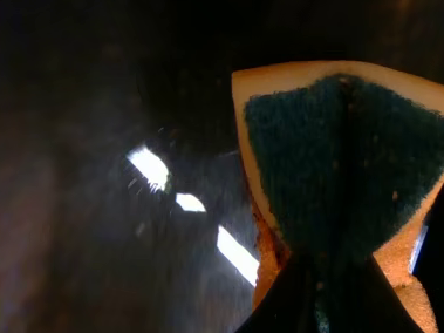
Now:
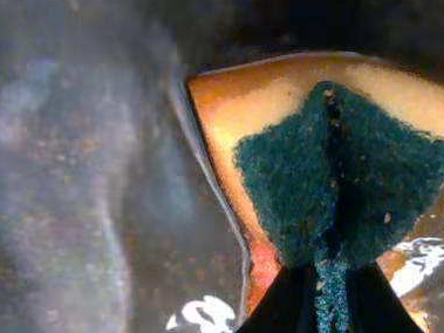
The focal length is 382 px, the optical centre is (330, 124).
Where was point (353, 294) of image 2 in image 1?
on the gripper
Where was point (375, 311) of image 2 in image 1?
on the gripper
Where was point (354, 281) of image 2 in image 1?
on the gripper
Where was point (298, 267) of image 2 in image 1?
on the gripper
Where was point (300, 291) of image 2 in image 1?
on the gripper
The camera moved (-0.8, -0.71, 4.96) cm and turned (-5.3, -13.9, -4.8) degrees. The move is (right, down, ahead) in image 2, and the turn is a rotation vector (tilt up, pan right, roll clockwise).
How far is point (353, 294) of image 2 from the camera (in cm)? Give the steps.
Match in image 1: it moves with the camera, so can't triangulate
Depth ≈ 6.8 cm
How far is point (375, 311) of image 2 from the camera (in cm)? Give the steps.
Match in image 1: it moves with the camera, so can't triangulate
Depth ≈ 6.1 cm
